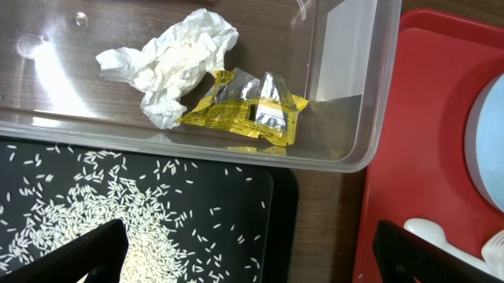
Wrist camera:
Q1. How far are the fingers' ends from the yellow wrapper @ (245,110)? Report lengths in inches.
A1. 4.5 in

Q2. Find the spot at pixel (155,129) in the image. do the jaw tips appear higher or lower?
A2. lower

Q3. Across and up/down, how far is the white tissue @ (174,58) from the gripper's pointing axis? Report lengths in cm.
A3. 5.7 cm to the left / 4.5 cm up

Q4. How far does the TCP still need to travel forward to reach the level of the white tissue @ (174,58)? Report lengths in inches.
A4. 5.0 in

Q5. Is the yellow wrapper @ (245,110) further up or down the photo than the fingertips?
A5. up

